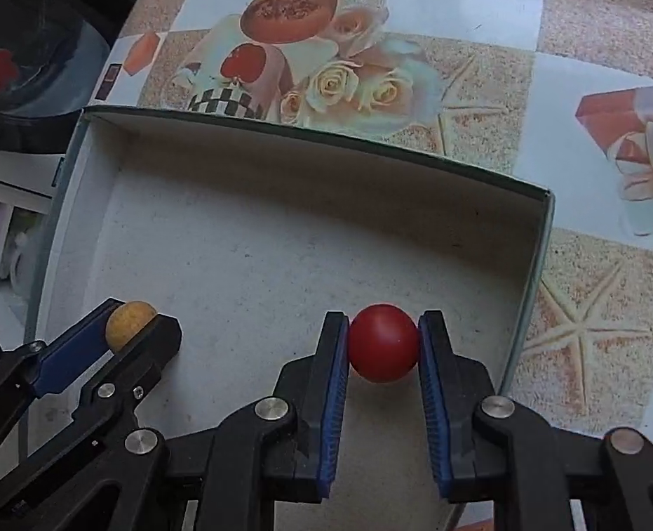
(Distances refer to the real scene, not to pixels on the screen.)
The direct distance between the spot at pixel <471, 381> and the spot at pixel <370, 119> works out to 10.5 centimetres.
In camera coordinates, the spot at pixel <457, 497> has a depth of 6.7 centimetres.
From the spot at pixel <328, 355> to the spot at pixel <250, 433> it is 3.1 centimetres.
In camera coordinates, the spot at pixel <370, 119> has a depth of 15.5 centimetres.
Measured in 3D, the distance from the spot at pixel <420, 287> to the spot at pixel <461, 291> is 1.4 centimetres.
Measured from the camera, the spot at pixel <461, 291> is 13.4 centimetres away.
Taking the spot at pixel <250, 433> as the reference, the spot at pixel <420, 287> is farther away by 6.4 centimetres.
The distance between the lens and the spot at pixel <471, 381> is 8.8 centimetres.
